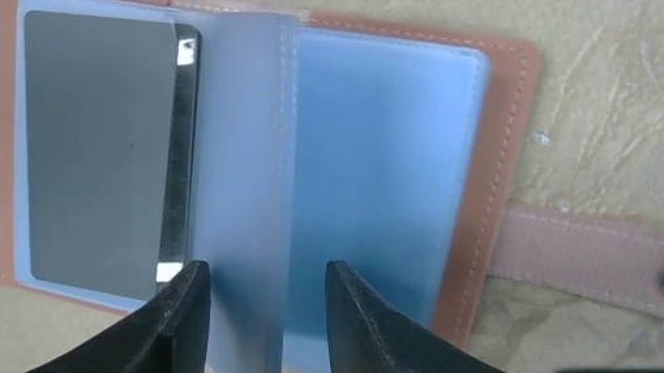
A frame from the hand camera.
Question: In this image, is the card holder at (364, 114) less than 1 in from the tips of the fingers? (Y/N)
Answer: N.

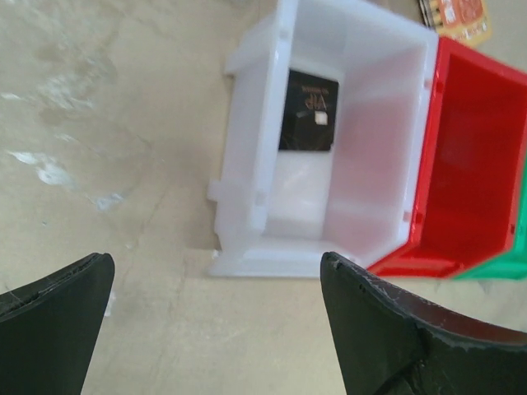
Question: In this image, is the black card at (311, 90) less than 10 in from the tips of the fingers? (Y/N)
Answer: Y.

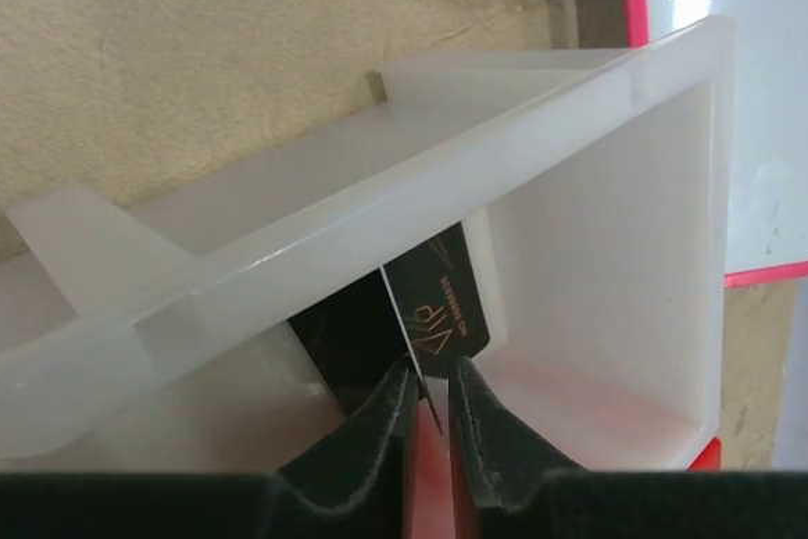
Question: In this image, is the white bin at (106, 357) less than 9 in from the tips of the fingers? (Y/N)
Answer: Y.

